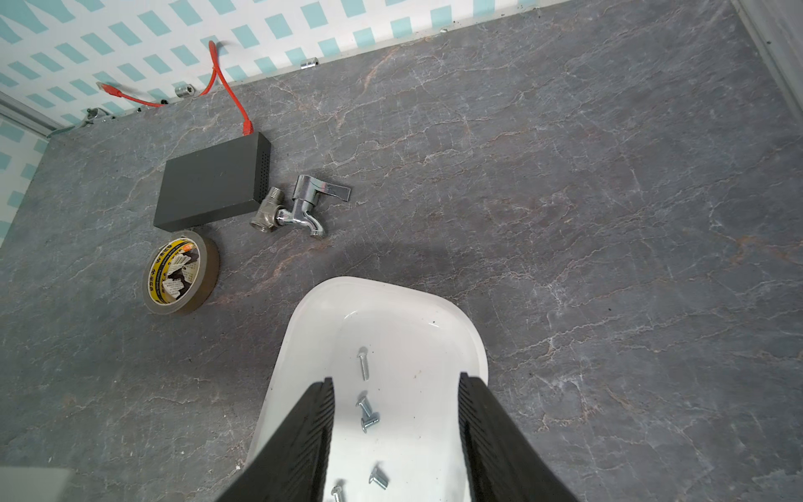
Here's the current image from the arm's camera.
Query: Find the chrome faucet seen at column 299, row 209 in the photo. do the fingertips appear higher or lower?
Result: Lower
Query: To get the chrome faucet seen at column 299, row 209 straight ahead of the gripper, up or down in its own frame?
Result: Down
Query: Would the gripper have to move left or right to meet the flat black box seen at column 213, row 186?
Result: Left
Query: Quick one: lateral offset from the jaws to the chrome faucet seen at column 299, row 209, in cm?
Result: 11.6cm left
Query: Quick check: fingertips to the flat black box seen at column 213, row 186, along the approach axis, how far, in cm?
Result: 30.6cm
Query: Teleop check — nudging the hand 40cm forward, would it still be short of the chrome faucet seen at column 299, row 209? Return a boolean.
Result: False
